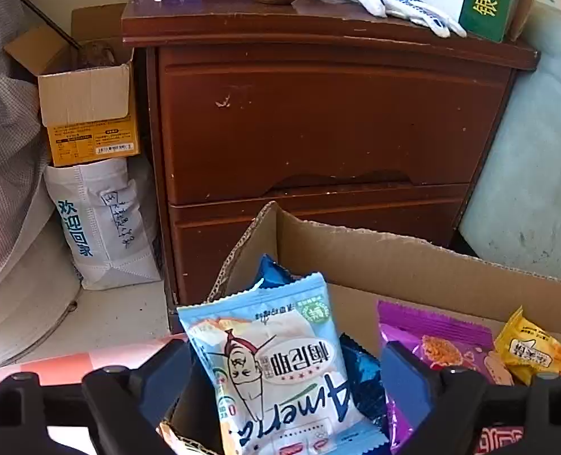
[request] what is distance of the spot at pixel [322, 111] to the camera
[A] 0.975 metres [B] 0.296 metres [C] 0.441 metres [D] 0.655 metres
[reply] C
[request] Is it the spot at pixel [335, 286] or the spot at pixel [10, 271] that's closer to the camera?
[A] the spot at pixel [335, 286] [B] the spot at pixel [10, 271]
[reply] A
[request] Does the spot at pixel [97, 231] appear closer to the camera than the spot at pixel [283, 25] in this picture?
[A] Yes [B] No
[reply] B
[request] What depth would a depth sensor at the camera report for the spot at pixel [318, 76]?
[A] 0.411 metres [B] 0.862 metres
[reply] A
[request] So how far away from us is the spot at pixel [296, 73] in this picture?
[A] 1.624 metres [B] 1.020 metres [C] 0.641 metres [D] 0.403 metres
[reply] D
